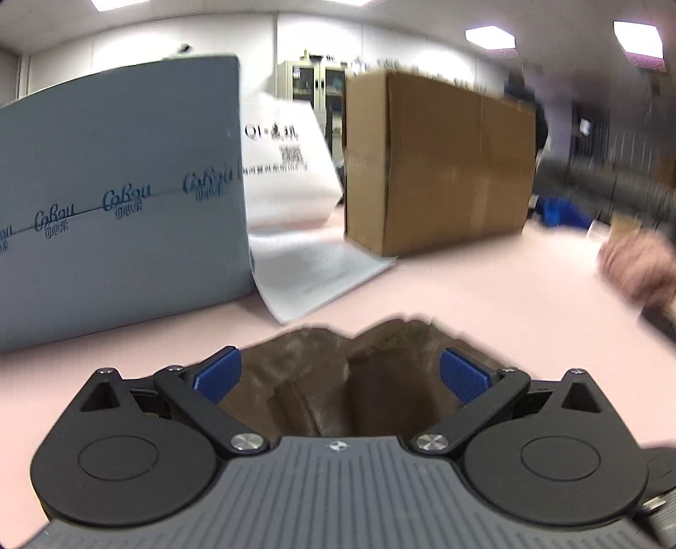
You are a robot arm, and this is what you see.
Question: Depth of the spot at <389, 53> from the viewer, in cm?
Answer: 385cm.

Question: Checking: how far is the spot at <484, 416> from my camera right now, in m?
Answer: Roughly 0.07m from the viewpoint.

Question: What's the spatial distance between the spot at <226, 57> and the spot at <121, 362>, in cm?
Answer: It's about 34cm.

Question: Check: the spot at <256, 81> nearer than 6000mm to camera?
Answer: Yes.

